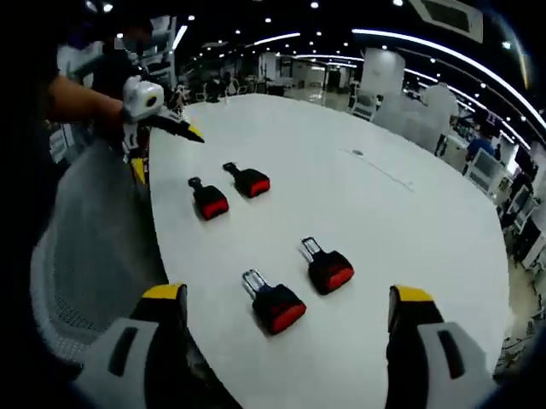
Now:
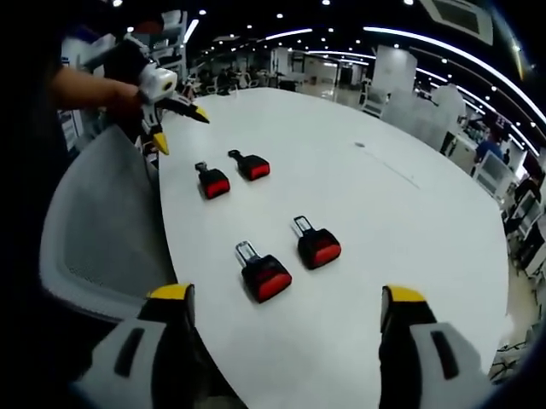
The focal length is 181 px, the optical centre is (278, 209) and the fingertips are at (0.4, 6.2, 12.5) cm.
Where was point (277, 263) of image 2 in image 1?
[290, 293]
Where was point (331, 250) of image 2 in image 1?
[344, 274]
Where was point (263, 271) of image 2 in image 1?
[275, 303]
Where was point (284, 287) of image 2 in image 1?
[298, 317]
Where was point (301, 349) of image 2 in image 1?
[318, 380]
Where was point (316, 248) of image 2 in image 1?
[329, 273]
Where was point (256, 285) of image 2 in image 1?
[269, 318]
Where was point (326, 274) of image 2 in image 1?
[339, 299]
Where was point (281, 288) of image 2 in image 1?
[296, 318]
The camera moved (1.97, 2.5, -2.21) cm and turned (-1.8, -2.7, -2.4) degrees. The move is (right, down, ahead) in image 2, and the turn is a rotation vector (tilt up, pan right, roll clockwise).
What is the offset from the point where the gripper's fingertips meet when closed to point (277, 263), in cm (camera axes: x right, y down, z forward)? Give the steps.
Same point in image 1: (290, 293)
Lens distortion: too large to triangulate
Depth ≈ 21.6 cm
Right of the camera ≈ -0.1 cm
Down from the camera ≈ 6.7 cm
From the fingertips = (right, down, depth) − fingertips = (-0.1, 6.7, 21.6) − (0.4, 6.2, 12.5) = (-0.5, 0.5, 9.1) cm
If I closed now, would that point be between the fingertips? no
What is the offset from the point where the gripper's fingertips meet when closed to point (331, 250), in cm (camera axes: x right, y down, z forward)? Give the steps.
Same point in image 1: (344, 274)
Lens distortion: too large to triangulate
Depth ≈ 23.0 cm
Right of the camera ≈ 7.1 cm
Down from the camera ≈ 5.6 cm
From the fingertips = (right, down, depth) − fingertips = (7.1, 5.6, 23.0) − (0.4, 6.2, 12.5) = (6.7, -0.6, 10.5) cm
If I closed now, would that point be between the fingertips? no
